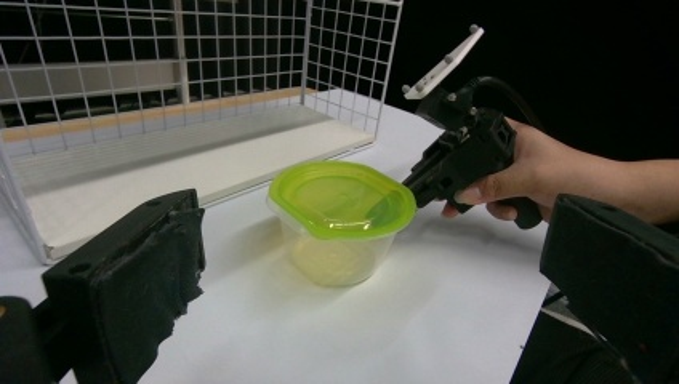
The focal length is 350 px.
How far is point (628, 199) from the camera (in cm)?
27.1
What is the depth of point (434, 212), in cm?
37.4
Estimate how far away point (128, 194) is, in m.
0.30
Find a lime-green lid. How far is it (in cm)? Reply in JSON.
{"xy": [348, 204], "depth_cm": 28.9}
